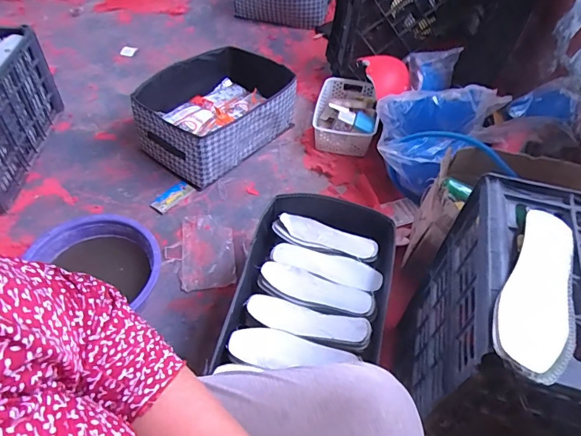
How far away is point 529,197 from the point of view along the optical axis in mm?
560

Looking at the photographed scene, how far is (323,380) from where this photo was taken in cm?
40.1

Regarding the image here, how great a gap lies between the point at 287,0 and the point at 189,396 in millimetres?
1707

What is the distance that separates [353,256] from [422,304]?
176 mm

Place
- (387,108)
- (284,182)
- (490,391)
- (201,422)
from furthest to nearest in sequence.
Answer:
(284,182) → (387,108) → (490,391) → (201,422)

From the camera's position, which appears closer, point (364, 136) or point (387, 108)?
point (387, 108)

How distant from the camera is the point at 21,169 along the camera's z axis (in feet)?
3.928

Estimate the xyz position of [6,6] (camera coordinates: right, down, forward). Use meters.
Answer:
(-1.586, -1.178, 2.240)

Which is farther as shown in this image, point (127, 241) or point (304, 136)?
point (304, 136)

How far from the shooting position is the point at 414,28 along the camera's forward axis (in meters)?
1.436

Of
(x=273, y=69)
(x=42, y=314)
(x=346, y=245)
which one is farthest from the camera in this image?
(x=273, y=69)

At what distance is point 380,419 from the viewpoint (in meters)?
0.369

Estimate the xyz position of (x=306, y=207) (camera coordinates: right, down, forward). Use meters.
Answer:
(0.035, -0.024, 0.950)

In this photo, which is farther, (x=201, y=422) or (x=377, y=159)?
(x=377, y=159)

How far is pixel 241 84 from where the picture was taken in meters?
1.419

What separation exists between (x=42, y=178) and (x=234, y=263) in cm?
67.5

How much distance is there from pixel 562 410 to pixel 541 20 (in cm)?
137.0

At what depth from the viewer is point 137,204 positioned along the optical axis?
114.8cm

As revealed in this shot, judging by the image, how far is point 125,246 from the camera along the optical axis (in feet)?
3.249

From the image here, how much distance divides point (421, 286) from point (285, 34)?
1.379m

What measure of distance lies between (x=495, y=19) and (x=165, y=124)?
1.278 m

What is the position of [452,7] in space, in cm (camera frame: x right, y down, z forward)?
(61.3, -79.8, 160.8)

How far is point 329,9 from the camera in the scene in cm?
179.4
